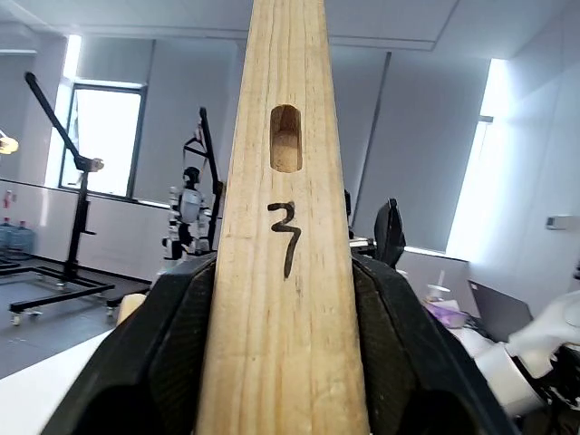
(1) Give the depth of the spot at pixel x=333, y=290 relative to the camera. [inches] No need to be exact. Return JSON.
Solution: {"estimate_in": 3}
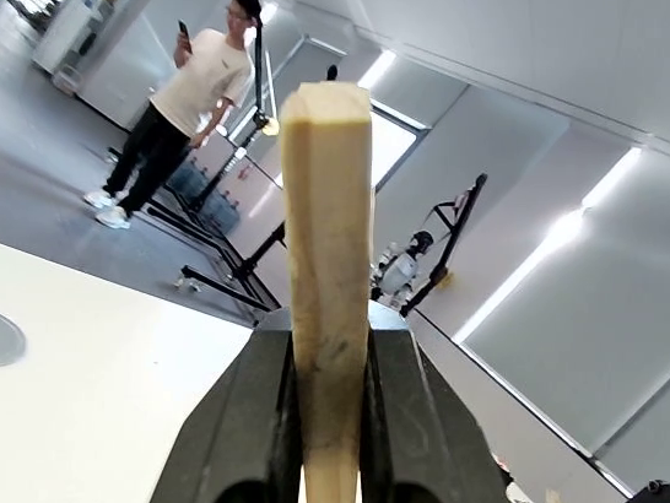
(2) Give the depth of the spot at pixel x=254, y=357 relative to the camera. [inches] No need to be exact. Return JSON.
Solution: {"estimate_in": 3}
